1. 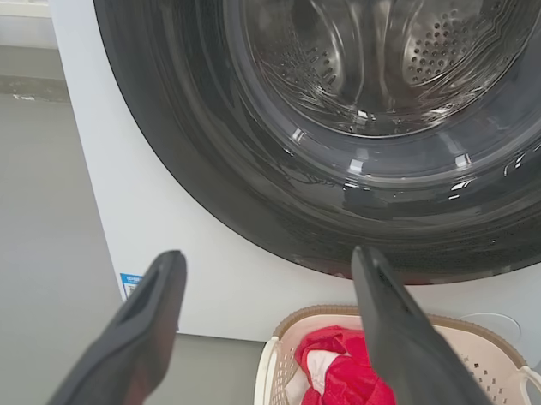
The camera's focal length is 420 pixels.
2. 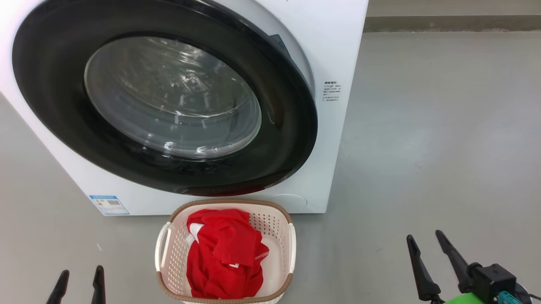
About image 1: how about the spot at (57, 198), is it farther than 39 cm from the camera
yes
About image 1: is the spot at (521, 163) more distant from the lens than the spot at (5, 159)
no
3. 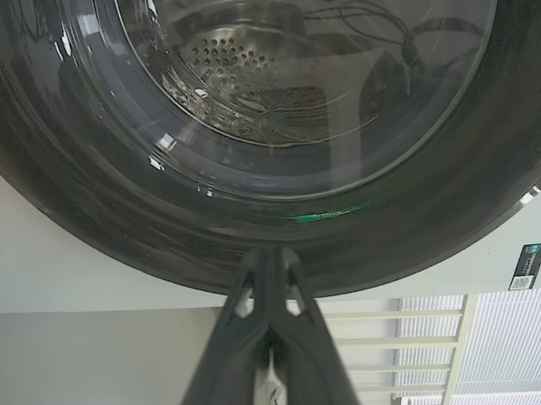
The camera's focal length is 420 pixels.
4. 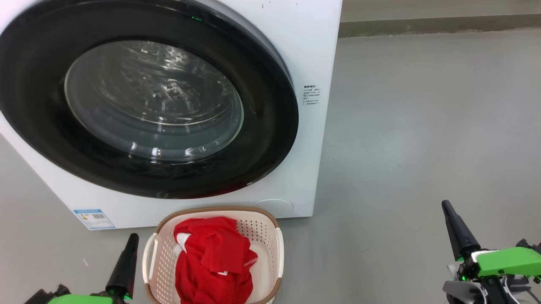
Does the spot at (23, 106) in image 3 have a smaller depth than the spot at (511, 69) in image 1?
yes
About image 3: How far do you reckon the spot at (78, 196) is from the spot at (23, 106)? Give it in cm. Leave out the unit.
8.6
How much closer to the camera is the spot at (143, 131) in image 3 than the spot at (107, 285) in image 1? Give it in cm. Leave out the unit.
29.3
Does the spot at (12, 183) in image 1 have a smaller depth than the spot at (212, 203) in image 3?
no
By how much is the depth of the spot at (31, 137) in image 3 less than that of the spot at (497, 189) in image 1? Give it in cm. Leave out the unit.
6.7
